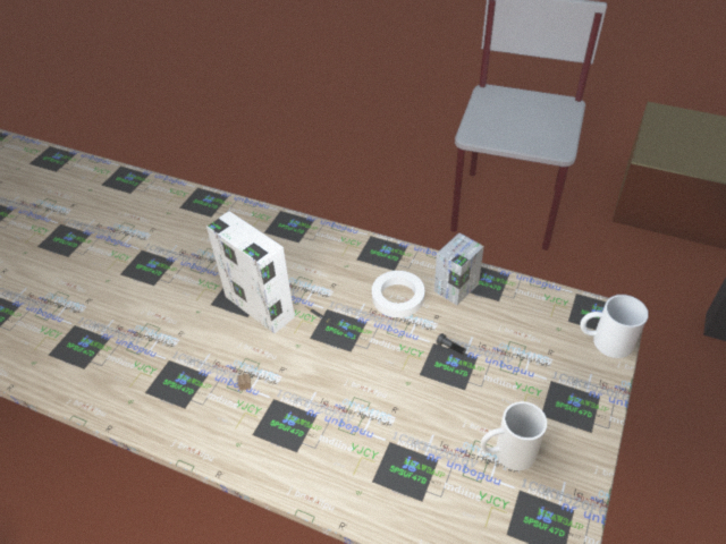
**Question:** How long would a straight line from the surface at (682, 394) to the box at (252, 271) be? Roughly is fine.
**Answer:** 1.7 m

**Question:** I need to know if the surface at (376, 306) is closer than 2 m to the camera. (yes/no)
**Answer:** yes

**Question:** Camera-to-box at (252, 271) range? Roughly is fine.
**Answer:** 1.3 m

